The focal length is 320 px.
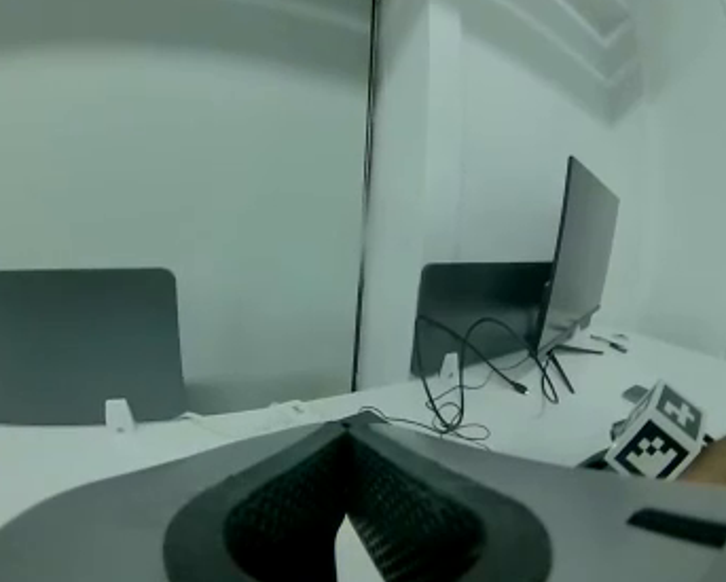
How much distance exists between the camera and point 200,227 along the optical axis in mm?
648

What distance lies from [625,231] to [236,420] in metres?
1.491

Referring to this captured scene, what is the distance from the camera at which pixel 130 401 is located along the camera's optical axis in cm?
40.7

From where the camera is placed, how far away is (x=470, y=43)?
2.104 ft

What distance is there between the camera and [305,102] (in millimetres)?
688

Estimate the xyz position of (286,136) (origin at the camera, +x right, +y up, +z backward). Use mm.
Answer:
(-179, 365, -689)

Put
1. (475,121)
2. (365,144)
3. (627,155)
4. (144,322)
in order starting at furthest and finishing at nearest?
(627,155) → (365,144) → (475,121) → (144,322)

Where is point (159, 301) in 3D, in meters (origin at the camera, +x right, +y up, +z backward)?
(-0.285, -0.018, -0.402)

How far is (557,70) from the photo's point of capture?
0.821 m

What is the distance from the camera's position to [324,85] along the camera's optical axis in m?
0.698

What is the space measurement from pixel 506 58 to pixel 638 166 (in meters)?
0.790

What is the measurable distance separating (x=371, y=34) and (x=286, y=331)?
0.834 metres

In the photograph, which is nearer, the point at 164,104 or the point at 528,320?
the point at 164,104

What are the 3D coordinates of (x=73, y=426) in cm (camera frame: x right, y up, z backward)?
(-44.4, -22.0, -37.0)

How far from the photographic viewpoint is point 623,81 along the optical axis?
959 mm

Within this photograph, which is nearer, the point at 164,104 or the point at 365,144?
the point at 164,104

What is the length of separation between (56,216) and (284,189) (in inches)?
20.39

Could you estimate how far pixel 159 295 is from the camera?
1.312 feet

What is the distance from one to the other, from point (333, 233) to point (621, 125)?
127.8cm

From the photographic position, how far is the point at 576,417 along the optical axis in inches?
21.01

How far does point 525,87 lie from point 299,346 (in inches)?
38.06

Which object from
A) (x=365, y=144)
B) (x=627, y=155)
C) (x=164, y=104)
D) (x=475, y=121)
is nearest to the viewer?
(x=164, y=104)
